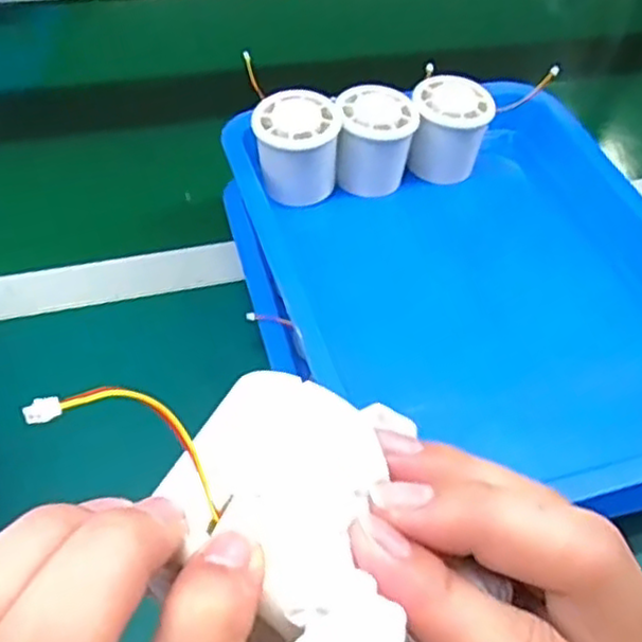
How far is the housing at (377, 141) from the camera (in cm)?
51.5
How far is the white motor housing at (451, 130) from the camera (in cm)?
52.6
